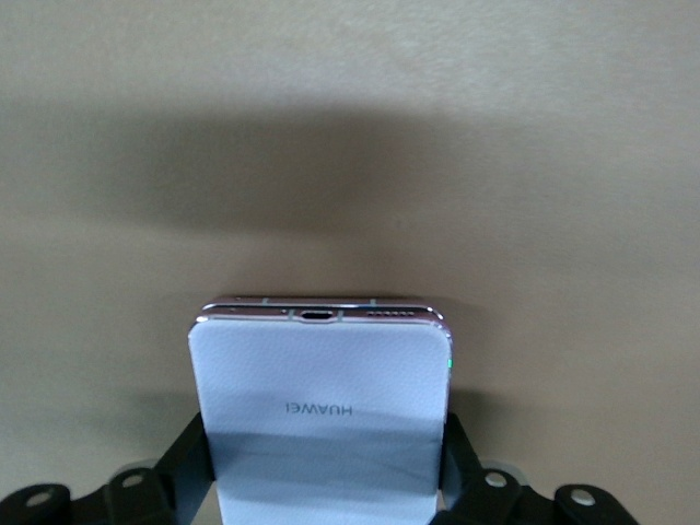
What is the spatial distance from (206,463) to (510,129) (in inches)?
5.36

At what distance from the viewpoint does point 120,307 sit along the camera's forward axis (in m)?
0.130

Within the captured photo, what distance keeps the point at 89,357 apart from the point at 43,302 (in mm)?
22

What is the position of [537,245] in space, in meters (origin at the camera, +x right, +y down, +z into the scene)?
(0.052, -0.006, 0.120)

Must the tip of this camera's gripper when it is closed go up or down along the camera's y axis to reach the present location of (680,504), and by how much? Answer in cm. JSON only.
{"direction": "down", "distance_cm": 2.5}

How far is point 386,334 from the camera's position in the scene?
114 mm

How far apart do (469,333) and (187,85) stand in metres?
0.105

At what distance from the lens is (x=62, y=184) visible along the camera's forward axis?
116mm

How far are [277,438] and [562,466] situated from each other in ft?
0.333

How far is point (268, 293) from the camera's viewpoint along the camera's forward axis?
12.8 cm

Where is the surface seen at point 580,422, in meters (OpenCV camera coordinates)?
(0.077, 0.053, 0.142)

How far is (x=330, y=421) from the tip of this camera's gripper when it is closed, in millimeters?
43

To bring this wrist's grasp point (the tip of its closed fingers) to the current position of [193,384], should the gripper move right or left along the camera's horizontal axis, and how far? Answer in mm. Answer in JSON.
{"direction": "left", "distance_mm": 43}

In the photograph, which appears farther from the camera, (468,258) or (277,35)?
(468,258)

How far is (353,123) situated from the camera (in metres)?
0.109

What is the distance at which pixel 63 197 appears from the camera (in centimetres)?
11.7

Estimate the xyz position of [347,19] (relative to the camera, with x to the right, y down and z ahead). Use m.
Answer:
(-0.001, -0.059, 0.101)

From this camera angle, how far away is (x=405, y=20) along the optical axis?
3.96 inches

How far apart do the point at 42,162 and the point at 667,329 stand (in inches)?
7.38

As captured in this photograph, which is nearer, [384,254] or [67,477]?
[384,254]

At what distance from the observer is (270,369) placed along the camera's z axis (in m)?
0.119

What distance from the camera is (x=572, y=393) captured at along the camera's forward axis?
138mm

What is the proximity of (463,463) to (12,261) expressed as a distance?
14.4cm

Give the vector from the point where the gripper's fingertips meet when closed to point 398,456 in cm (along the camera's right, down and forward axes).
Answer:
(2.4, -0.4, -3.5)
